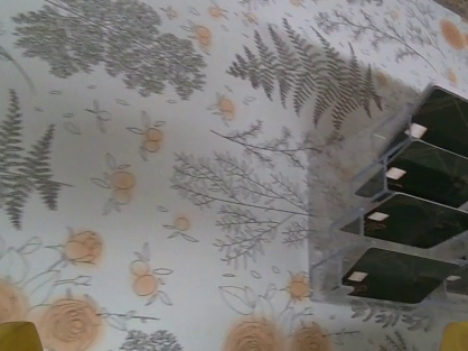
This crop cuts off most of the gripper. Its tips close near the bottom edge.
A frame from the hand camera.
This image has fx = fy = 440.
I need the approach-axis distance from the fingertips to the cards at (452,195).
Approx. 19.1 cm

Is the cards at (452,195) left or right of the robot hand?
Right

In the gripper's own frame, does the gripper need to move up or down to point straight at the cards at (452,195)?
Down

